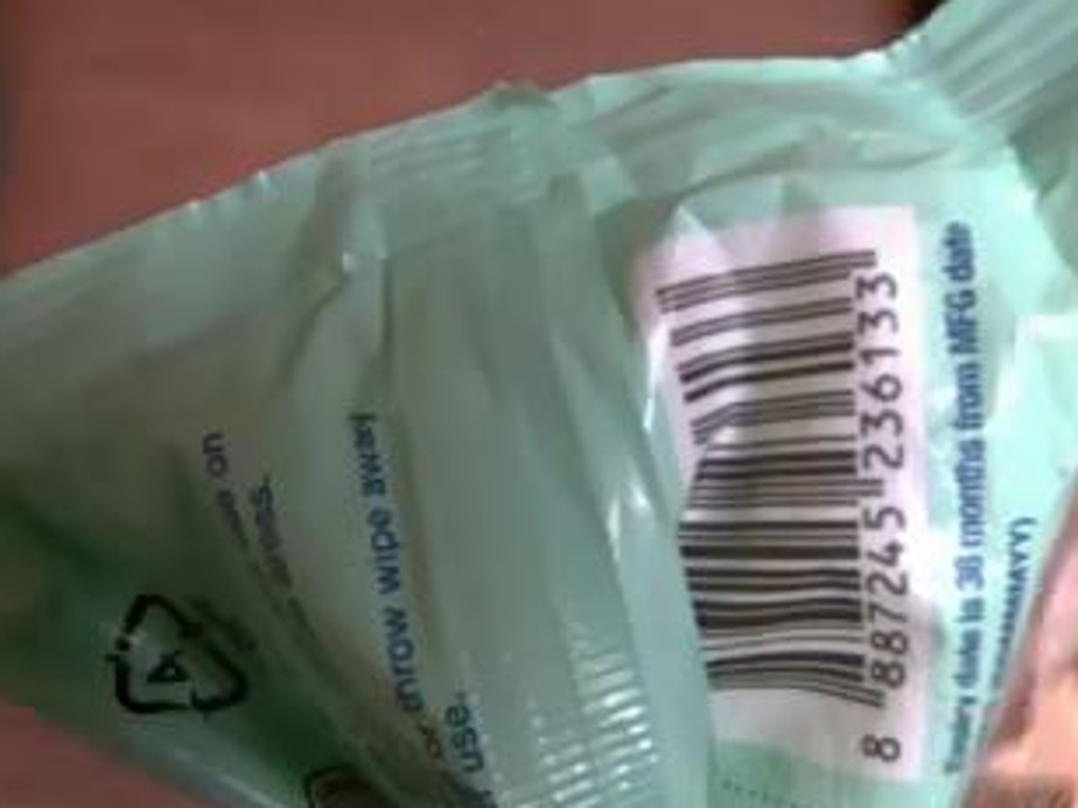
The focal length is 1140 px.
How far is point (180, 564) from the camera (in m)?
0.073
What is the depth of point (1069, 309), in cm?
7.1
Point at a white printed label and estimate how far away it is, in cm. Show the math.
Location: (778, 302)
Endpoints: (771, 220), (821, 764)
Span in pixels = sqrt((821 - 771)**2 + (764 - 220)**2) = 546 px
Actual span ~ 3.3 cm
Distance = focal length * actual span / span in pixels = 1140 * 3.3 / 546 = 6.9 cm
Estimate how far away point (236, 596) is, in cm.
7.2
